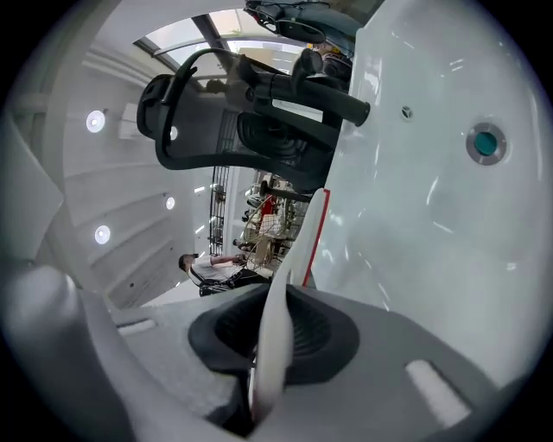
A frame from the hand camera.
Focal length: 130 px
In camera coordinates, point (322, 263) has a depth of 0.2 m.
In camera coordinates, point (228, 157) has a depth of 0.4 m.
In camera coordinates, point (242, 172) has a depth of 5.3 m.
